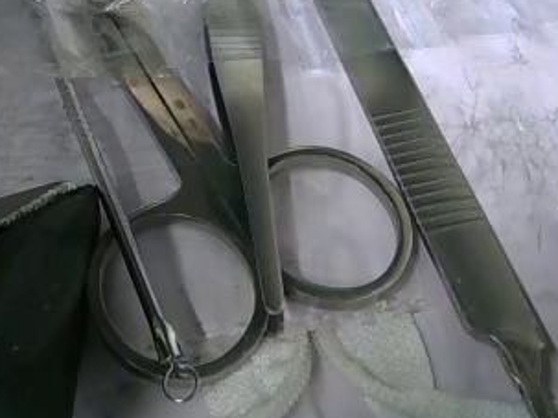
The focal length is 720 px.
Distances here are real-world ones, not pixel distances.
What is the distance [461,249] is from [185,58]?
0.054 m

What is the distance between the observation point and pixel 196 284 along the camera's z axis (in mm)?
98

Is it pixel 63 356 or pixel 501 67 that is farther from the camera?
pixel 501 67

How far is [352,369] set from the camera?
0.299ft

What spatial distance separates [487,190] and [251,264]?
0.037m

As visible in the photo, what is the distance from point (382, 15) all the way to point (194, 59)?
3.6 cm

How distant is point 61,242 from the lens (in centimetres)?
8.6

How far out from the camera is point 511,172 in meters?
0.111

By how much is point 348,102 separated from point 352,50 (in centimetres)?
1.2

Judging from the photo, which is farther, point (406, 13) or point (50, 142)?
point (406, 13)

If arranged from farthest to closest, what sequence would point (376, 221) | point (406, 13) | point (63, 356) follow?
point (406, 13)
point (376, 221)
point (63, 356)

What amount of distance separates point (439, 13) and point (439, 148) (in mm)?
30

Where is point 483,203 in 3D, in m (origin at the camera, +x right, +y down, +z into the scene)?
(0.030, -0.001, 0.107)

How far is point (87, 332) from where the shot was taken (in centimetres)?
9.0

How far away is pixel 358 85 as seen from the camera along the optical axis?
120 mm

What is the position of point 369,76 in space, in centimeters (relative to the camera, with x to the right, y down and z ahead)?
(1.5, -2.2, 12.1)

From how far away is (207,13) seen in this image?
12.4 centimetres

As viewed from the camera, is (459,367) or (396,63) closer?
(459,367)

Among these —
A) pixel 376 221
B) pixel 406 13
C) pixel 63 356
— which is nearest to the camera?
pixel 63 356

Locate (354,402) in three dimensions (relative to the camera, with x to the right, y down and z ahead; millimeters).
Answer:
(9, 23, 89)

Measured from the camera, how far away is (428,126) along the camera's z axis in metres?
0.115

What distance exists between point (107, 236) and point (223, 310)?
0.019 m

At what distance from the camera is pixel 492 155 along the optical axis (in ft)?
0.368
